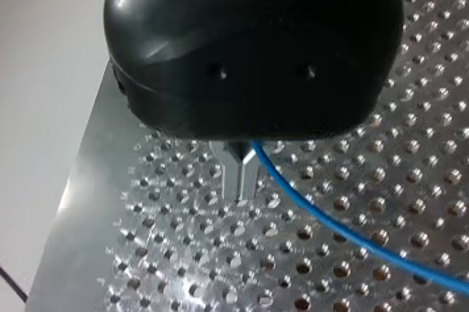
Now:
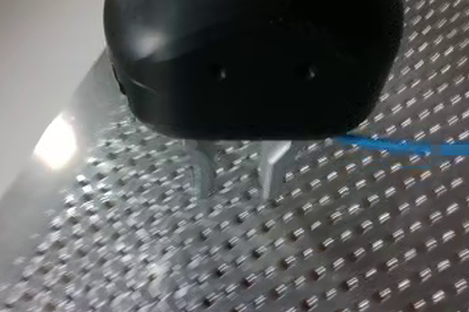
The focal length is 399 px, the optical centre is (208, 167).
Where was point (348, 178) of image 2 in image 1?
[455, 157]
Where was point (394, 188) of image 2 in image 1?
out of view
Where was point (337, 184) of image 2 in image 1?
[445, 168]
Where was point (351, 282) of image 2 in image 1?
out of view
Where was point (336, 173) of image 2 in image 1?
[438, 154]
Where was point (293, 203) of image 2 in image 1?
[398, 203]
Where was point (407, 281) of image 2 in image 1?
out of view
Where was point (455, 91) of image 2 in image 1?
out of view
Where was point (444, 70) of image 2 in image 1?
out of view
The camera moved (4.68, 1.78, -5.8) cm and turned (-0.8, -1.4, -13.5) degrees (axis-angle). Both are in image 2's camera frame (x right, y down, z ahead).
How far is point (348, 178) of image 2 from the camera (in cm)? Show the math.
Same point in image 1: (455, 157)
Lens distortion: small
Without the rotation = (455, 157) rotated by (0.8, 1.4, 13.5) degrees = (465, 211)
Parallax in x = 465 − 348 = 117 px
Pixels from centre = 465 − 208 = 257 px
Depth = (focal length × move right − pixels from centre × move ahead) ÷ parallax = (399 × 4.68 − 257 × (-5.8)) ÷ 117 = (1867.32 − (-1490.6)) ÷ 117 = 3357.92 ÷ 117 = 28.7 cm
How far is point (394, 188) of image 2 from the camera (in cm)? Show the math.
Same point in image 1: out of view, so can't triangulate
Depth ≈ 28.0 cm
